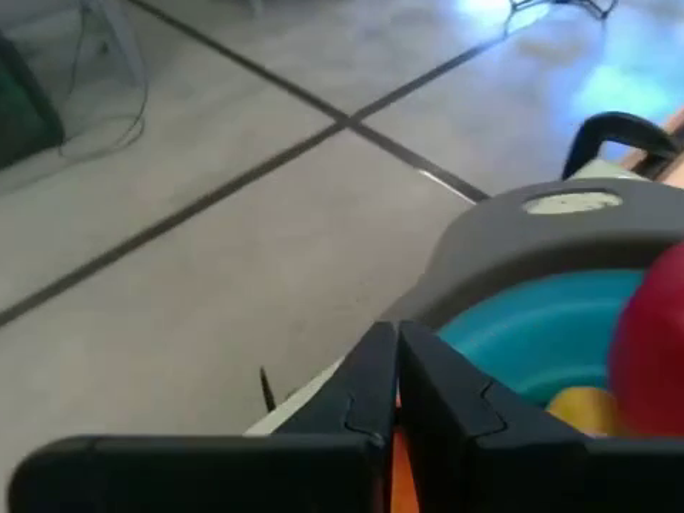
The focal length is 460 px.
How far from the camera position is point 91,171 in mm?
2259

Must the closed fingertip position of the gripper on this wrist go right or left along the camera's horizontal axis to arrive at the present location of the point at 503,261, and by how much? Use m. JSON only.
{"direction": "right", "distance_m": 0.037}

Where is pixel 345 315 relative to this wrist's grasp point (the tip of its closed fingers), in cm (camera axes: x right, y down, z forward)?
(-0.2, 17.4, 140.9)

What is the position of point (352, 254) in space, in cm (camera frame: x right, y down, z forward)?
(4.0, -0.8, 169.8)

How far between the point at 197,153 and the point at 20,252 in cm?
85.4

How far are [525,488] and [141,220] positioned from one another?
6.929 feet

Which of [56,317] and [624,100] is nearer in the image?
[56,317]

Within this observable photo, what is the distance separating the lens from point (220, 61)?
2.899 meters

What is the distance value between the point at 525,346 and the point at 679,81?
9.018 ft

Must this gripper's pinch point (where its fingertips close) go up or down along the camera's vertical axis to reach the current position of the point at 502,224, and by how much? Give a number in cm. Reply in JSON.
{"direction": "up", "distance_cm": 3.1}

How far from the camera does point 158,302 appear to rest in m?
1.649

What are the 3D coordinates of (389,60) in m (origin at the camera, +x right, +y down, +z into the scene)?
(0.278, -1.136, 2.671)

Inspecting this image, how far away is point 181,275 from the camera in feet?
5.668

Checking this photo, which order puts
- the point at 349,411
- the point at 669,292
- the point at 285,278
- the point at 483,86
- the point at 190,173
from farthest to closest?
1. the point at 483,86
2. the point at 190,173
3. the point at 285,278
4. the point at 669,292
5. the point at 349,411

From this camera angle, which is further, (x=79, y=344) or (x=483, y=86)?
(x=483, y=86)

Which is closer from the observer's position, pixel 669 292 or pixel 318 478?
pixel 318 478

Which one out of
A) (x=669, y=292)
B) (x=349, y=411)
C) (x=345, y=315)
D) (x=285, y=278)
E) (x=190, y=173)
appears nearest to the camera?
(x=349, y=411)

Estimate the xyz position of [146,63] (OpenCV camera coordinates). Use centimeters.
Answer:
(-125.3, -123.7, 299.5)

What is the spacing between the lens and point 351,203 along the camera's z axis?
1882mm

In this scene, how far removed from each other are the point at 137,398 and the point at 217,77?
6.641 ft

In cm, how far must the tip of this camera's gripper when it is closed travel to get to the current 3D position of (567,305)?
6.7

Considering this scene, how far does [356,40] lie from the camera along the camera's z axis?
288.7 cm

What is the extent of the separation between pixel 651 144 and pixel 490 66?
2275 millimetres

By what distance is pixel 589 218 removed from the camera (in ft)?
0.485

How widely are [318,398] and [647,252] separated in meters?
0.124

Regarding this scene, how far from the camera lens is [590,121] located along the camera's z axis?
500mm

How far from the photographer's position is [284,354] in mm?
1446
